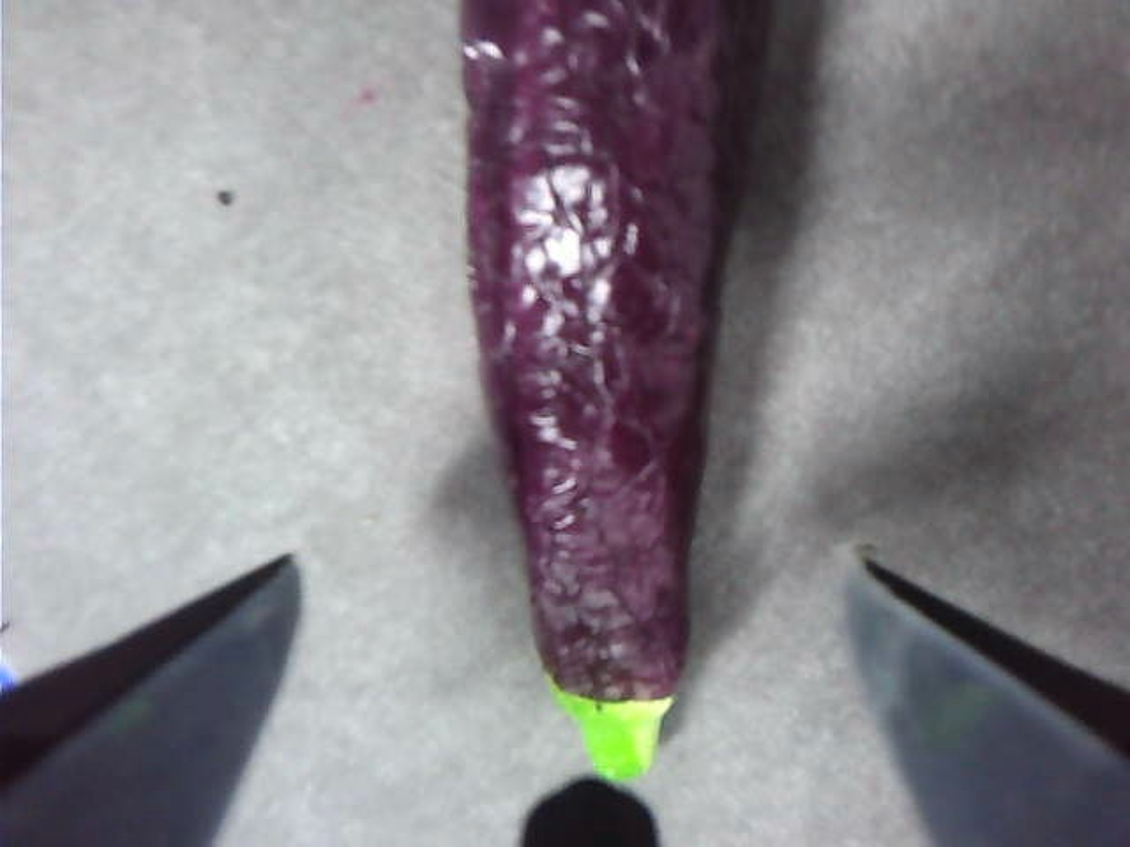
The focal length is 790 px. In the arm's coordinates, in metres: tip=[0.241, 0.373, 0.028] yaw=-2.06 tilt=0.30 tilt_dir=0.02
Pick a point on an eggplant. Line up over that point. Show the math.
Eggplant: at (601, 353)
Where the gripper would land: (578, 574)
Offset right in the image ≈ 0.006 m
Offset up in the image ≈ 0.038 m
Image right, in the arm's axes = (cos(yaw), sin(yaw)) = (cos(-2.06), sin(-2.06)) = (-0.470, -0.883)
Image up, in the arm's axes = (-sin(yaw), cos(yaw)) = (0.883, -0.470)
Move = offset right × image right + offset up × image up = 0.006 × (-0.470, -0.883) + 0.038 × (0.883, -0.470) = (0.031, -0.023) m
Goal = tip + move = (0.241, 0.373) + (0.031, -0.023) = (0.272, 0.350) m
Length of the move = √(0.031² + (-0.023)²) = 0.039 m
Lined up to begin with (within 0.02 m)? 0.039 ≥ 0.02, so no
